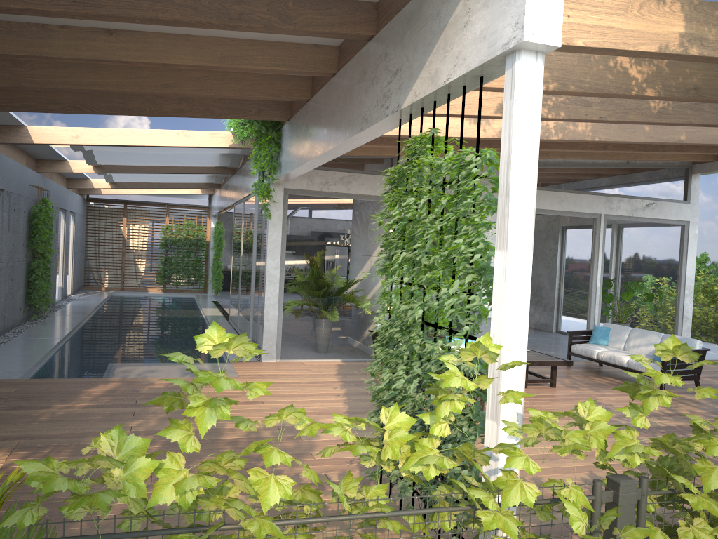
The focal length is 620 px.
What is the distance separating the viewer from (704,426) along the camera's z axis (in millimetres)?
2618

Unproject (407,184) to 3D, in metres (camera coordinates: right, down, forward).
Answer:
(0.33, -0.57, 4.18)

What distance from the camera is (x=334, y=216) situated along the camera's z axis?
974 centimetres

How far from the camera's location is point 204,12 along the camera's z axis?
4.42 m

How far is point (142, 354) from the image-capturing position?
10.1 metres

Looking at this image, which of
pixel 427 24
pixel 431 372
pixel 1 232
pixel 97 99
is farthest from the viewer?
pixel 1 232

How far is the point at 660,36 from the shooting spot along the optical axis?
4290 mm

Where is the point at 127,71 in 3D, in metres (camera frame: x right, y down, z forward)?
(-2.37, -2.02, 6.37)

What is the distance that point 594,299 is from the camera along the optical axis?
1119 cm

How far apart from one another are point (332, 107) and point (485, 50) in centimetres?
302

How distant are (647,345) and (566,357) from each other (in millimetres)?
1806

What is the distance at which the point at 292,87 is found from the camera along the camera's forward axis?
688cm

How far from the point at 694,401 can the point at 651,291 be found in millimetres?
3773

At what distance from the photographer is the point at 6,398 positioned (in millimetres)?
6603

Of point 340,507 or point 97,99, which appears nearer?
point 340,507

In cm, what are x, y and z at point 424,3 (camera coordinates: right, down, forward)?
(40, -164, 383)

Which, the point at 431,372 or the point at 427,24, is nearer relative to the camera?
the point at 431,372

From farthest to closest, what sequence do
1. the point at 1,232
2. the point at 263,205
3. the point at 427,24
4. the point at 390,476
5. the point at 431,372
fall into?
the point at 1,232, the point at 263,205, the point at 390,476, the point at 427,24, the point at 431,372

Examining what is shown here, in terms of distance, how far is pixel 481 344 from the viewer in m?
2.20

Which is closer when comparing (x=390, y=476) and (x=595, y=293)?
(x=390, y=476)

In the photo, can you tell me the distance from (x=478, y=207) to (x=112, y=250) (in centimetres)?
2075

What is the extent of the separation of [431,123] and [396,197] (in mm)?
3805

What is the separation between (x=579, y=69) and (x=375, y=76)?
6.49ft
